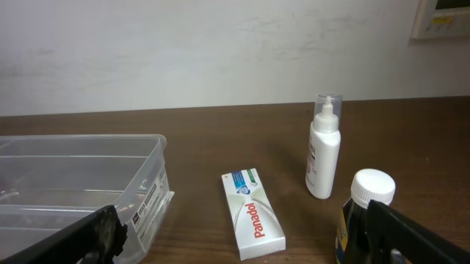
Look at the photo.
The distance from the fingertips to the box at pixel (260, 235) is 18.1 centimetres.
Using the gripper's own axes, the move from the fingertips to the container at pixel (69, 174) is 25.2 centimetres to the left, 14.0 centimetres down and 22.7 centimetres forward.
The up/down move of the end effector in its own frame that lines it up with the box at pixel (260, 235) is 13.8 centimetres down.
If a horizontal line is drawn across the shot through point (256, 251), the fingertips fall above it.
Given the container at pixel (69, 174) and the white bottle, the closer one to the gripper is the white bottle.
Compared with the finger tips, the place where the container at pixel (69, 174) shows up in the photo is higher.
